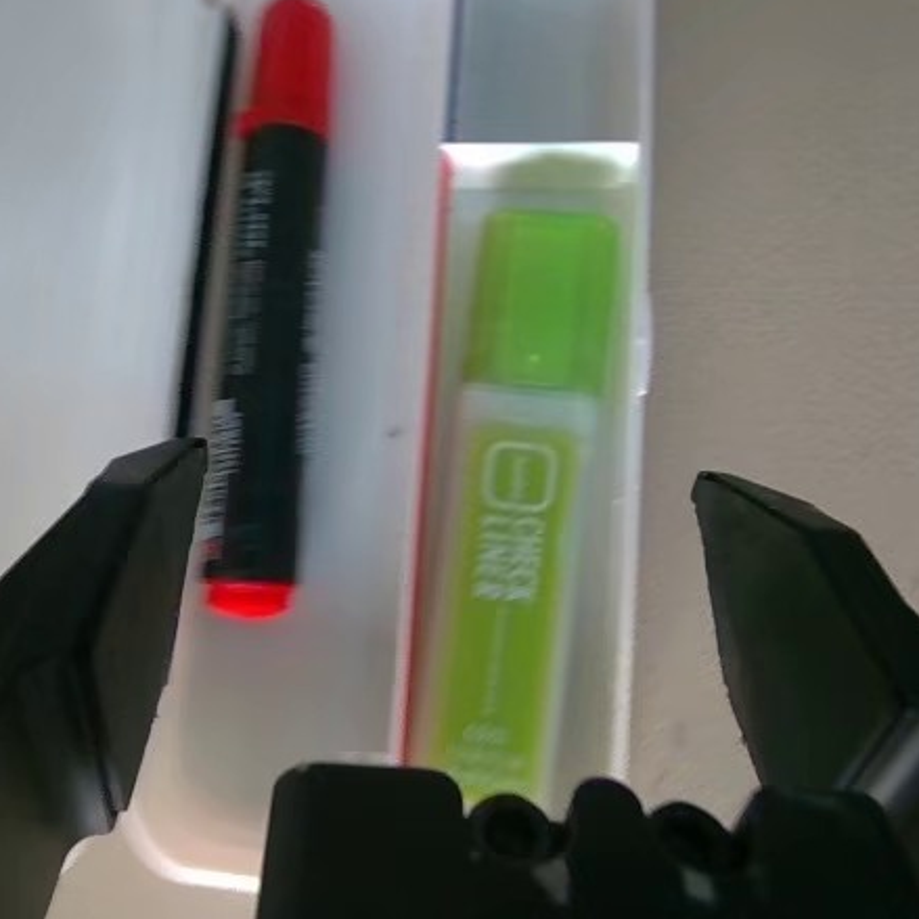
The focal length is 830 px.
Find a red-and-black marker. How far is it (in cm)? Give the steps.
Position in the image: (264, 327)
Edges: (229, 302), (311, 308)
Span in pixels = √((311 - 229)² + (308 - 302)²) = 82 px
Actual span ≈ 1.5 cm
Distance from the camera = focal length · actual span / span in pixels = 830 · 1.5 / 82 = 15.2 cm
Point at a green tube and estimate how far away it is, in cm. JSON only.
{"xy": [518, 499], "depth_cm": 14.3}
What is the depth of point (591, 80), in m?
0.166
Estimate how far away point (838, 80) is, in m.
0.163
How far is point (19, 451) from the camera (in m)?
0.137
